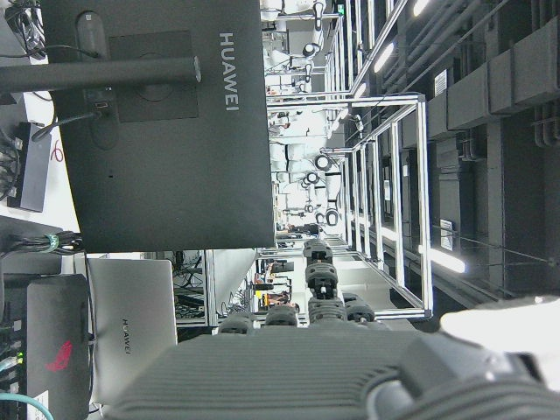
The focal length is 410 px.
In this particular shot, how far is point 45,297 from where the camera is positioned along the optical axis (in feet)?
2.08

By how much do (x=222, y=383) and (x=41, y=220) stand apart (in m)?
0.69

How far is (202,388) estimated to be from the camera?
0.08m

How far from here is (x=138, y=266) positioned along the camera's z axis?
0.78m

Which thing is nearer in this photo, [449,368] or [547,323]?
[449,368]

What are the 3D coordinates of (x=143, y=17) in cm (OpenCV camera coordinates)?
(-20.3, -28.8, 59.5)

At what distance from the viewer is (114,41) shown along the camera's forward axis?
60.1 centimetres

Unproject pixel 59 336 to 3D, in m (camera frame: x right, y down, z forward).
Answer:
(-0.359, 0.200, 0.657)

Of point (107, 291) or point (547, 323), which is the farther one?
point (107, 291)

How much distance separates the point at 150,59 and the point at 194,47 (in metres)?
0.08

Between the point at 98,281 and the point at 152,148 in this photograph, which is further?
the point at 98,281

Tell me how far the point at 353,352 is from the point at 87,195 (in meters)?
0.65

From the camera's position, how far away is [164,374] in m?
0.08

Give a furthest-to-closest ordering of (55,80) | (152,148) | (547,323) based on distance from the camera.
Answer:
(152,148) → (55,80) → (547,323)

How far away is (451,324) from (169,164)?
0.53 meters

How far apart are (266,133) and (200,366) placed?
55.8cm

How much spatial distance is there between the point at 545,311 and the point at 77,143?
2.131 feet

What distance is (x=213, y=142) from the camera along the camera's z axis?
62.3 cm

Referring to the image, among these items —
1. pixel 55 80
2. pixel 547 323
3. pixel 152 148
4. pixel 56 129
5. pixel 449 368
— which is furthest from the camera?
pixel 56 129

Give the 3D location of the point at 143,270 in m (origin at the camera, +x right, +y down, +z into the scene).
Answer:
(-0.264, 0.110, 0.775)

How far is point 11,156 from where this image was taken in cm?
58.7

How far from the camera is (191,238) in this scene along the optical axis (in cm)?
64.7

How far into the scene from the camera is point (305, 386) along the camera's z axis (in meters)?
0.07
